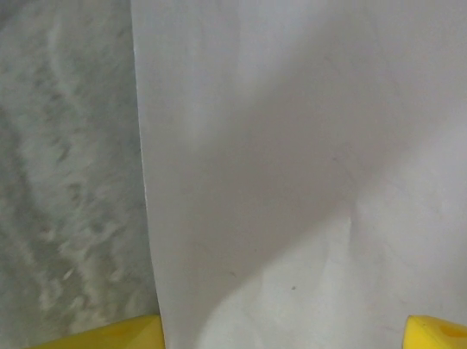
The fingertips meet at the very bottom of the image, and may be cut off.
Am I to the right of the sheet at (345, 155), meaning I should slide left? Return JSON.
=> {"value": false}
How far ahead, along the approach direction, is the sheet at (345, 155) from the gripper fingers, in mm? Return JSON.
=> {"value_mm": 38}
